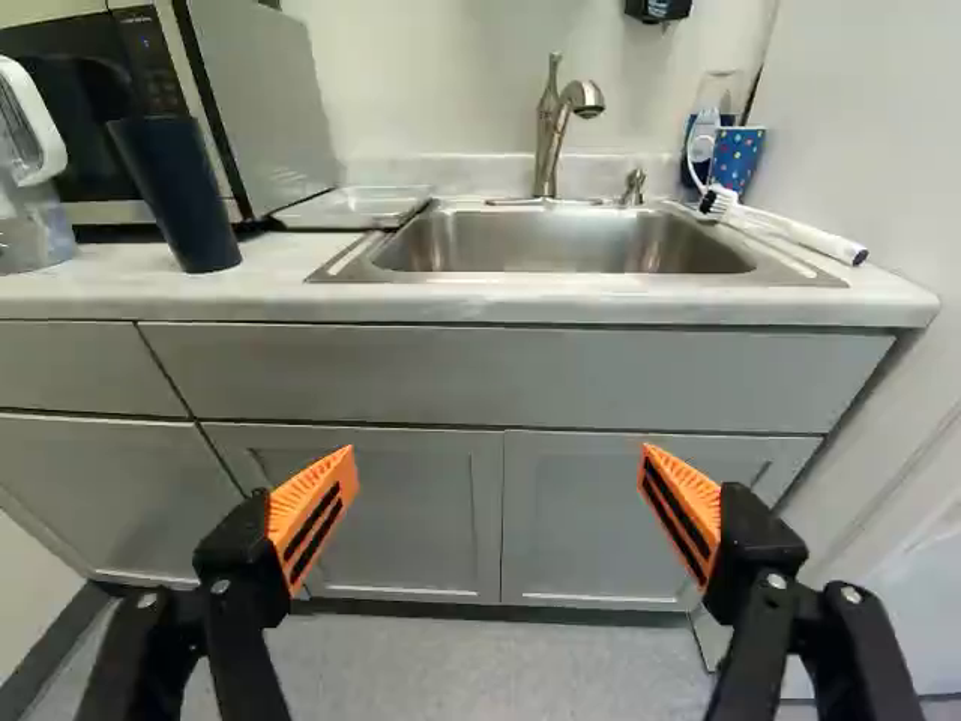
[request] Give the depth of the dark cup relative to the camera. (Unit: cm)
[reply] Approx. 37.6 cm.
[request] Test: the dark cup width greater than 20 cm?
[reply] No.
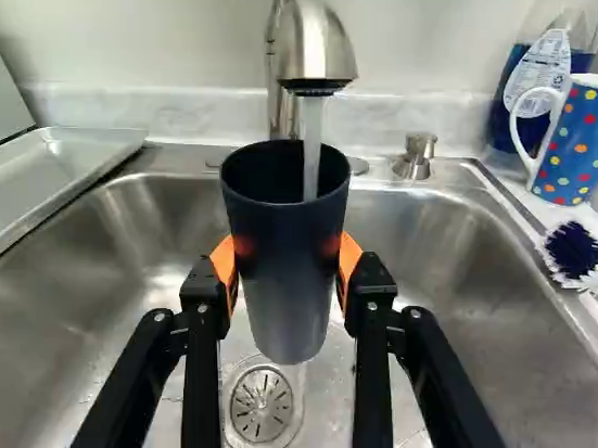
[request] Give the depth of the blue dotted mug relative to the camera. (Unit: cm)
[reply] Approx. 28.7 cm.
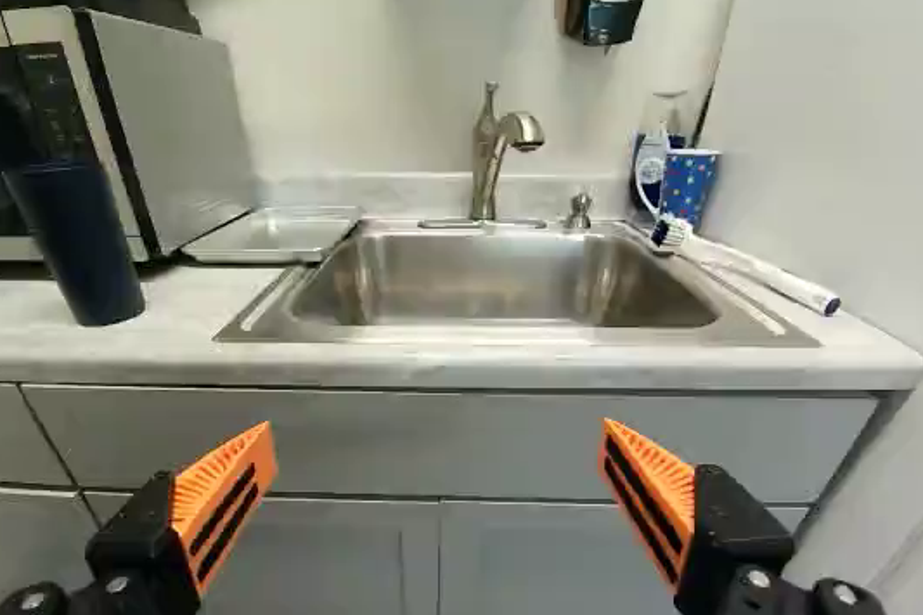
[request] Give the depth of the faucet seen at x=518, y=132 relative to the camera. (Unit: cm)
[reply] Approx. 59.0 cm.
